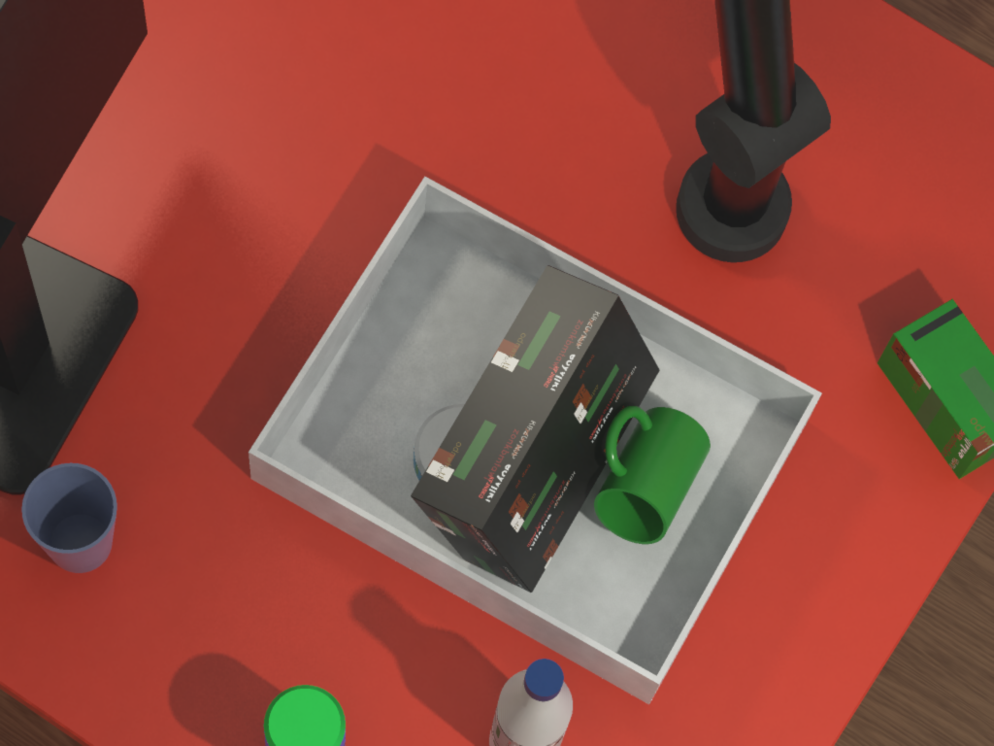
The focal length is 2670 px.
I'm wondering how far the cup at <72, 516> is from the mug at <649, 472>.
0.50 m
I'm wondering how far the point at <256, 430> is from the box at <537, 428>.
0.31 m
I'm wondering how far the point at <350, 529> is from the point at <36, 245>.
0.39 m
